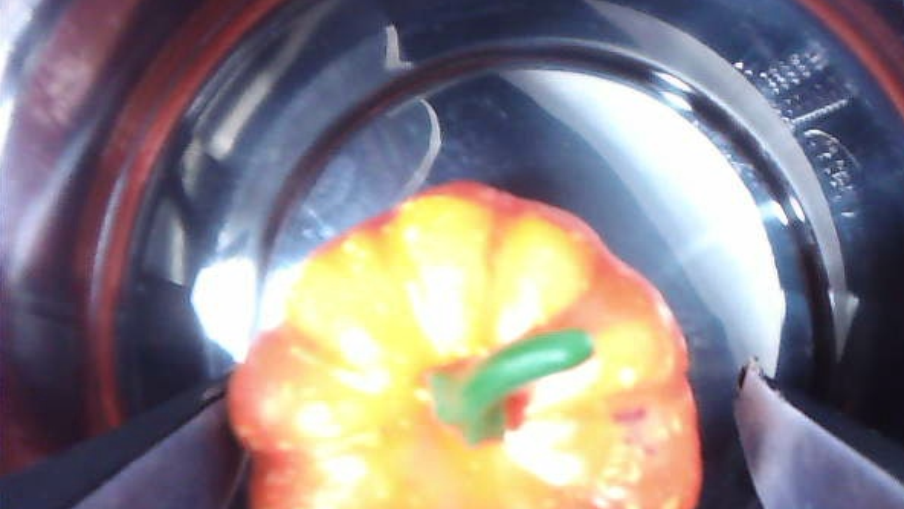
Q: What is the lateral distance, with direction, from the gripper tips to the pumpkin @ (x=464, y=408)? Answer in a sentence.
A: To be in line with the pumpkin @ (x=464, y=408), the fingertips should slide 0.4 cm to the left.
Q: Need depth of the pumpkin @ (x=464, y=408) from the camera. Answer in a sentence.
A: The distance between the camera and the pumpkin @ (x=464, y=408) comes out to 8.8 cm.
